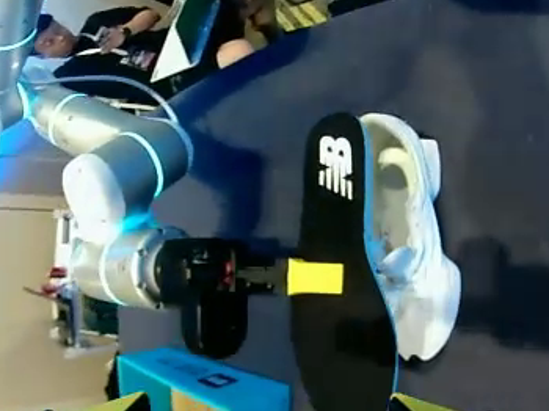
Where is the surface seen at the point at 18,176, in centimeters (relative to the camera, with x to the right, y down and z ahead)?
(-157.6, -27.5, 161.9)

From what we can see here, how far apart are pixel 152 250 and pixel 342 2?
1.161m

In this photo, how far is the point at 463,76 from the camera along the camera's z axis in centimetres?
38.4

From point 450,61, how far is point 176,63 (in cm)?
103.4

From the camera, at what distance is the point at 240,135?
0.647 m

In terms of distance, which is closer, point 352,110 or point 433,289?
point 433,289

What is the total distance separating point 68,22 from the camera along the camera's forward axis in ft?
5.630

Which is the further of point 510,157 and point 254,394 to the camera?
point 254,394

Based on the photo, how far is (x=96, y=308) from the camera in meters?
1.614

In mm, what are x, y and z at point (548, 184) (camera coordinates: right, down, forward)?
(326, -47, 300)

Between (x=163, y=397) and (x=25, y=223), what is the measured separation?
1769mm

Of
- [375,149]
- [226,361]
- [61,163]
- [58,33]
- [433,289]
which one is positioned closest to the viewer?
[433,289]

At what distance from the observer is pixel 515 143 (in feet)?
1.091

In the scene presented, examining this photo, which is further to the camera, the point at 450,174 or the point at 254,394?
the point at 254,394

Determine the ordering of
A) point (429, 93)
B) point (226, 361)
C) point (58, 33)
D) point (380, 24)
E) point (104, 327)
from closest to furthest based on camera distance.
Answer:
1. point (429, 93)
2. point (380, 24)
3. point (226, 361)
4. point (58, 33)
5. point (104, 327)

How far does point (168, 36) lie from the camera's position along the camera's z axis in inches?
50.58

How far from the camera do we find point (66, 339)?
1419 millimetres

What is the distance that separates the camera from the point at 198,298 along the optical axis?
27.2cm

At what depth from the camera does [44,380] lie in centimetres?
171.6

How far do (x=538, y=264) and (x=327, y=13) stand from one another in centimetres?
167.8

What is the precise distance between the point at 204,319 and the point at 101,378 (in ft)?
8.251

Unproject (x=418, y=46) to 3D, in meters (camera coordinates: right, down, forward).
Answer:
(0.213, -0.253, 0.433)

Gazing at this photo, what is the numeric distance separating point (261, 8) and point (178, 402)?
146.1 cm
